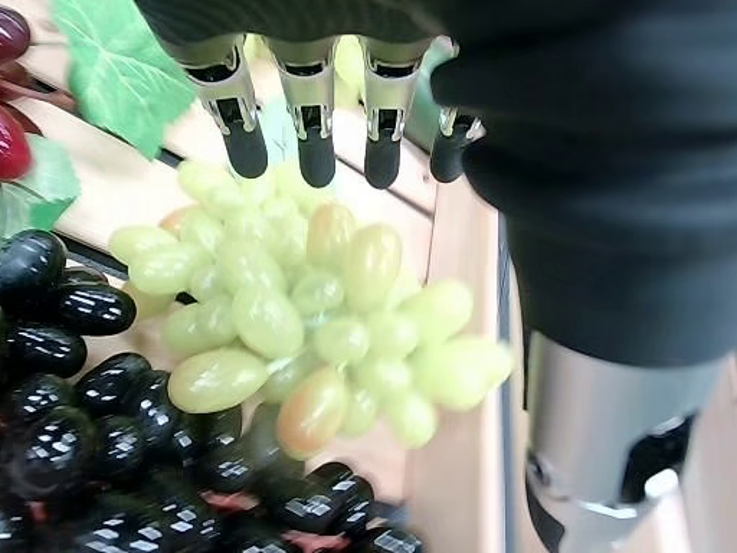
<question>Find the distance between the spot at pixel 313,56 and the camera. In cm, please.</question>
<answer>13.2 centimeters</answer>
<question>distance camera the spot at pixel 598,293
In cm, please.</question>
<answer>6.0 centimeters</answer>
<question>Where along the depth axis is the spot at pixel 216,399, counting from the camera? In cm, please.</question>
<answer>16.1 centimeters</answer>
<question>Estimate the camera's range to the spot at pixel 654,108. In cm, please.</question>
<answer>4.6 centimeters</answer>
